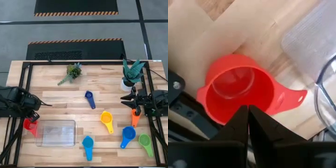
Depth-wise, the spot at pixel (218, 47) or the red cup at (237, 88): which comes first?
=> spot at pixel (218, 47)
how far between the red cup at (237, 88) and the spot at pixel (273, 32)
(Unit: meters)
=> 0.091
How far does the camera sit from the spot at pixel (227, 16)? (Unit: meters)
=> 0.172
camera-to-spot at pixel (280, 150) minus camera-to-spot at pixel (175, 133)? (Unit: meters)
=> -0.153
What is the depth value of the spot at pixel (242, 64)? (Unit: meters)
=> 0.161
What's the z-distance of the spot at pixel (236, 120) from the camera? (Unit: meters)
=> 0.078
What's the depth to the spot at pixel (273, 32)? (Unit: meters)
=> 0.199
